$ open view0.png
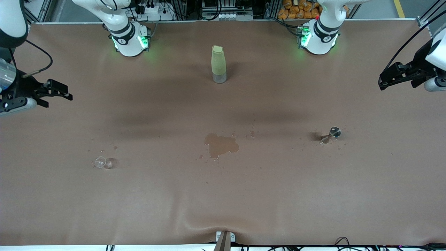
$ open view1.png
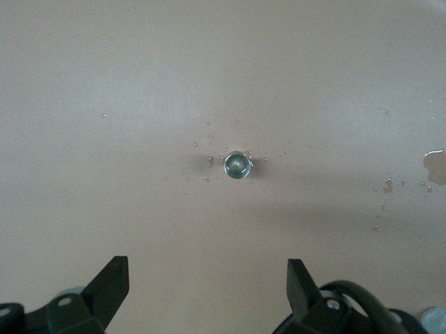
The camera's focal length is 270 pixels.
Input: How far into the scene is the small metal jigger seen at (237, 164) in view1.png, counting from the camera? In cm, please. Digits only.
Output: 50.9
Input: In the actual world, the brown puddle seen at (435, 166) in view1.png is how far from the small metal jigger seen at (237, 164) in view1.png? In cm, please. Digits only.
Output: 46.1
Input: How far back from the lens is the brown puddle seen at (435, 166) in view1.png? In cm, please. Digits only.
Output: 60.2
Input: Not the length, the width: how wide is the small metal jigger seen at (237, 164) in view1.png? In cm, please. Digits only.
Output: 5.0
